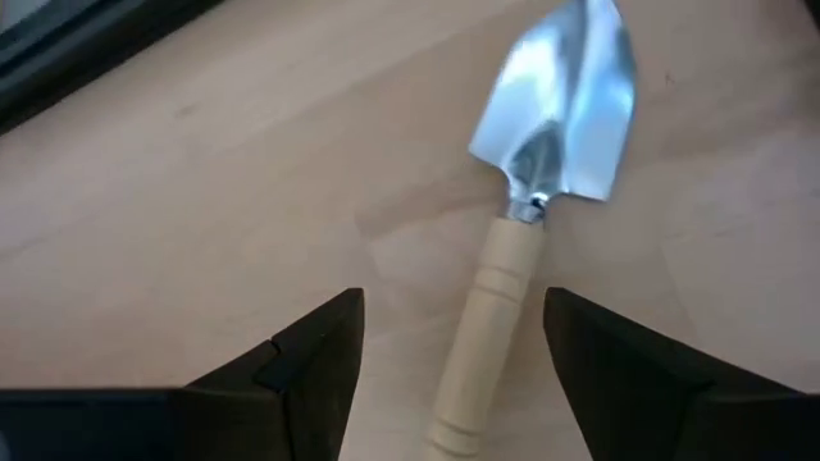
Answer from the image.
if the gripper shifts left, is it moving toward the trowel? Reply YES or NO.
NO

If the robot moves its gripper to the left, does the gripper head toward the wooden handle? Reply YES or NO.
NO

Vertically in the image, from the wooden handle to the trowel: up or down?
up

